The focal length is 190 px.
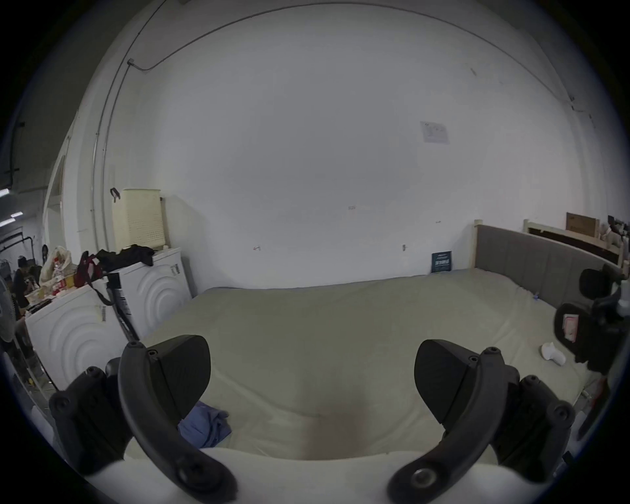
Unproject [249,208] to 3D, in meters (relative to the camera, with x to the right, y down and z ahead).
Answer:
(-0.433, -0.293, 1.150)

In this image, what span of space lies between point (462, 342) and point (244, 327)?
2.815ft

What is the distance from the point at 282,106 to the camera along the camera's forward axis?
3.199 feet

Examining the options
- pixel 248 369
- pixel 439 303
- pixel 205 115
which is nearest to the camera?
pixel 248 369

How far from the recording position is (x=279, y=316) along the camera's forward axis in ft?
2.683

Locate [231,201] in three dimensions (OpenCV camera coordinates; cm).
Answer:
(-56.6, -34.7, 114.8)

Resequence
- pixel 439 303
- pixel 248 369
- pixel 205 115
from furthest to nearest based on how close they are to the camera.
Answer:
pixel 205 115, pixel 439 303, pixel 248 369

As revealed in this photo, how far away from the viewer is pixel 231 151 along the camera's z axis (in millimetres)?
1069

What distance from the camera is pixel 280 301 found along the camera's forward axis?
971mm

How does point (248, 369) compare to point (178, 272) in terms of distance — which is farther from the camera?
point (178, 272)

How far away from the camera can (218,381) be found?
43.2 centimetres

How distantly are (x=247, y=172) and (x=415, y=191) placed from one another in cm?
109.5

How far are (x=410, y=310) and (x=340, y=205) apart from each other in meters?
0.714

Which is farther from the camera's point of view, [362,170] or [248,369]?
[362,170]

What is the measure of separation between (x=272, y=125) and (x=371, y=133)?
0.640 metres

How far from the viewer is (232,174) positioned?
43.54 inches

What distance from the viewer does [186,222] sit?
47.46 inches

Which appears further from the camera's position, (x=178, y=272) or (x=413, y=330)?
(x=178, y=272)

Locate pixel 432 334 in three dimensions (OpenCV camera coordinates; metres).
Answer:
(0.420, 0.294, 0.539)

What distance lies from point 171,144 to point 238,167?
75.7 centimetres

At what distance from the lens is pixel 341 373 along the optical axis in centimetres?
46.3

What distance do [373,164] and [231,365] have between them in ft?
4.055

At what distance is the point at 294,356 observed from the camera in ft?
1.808
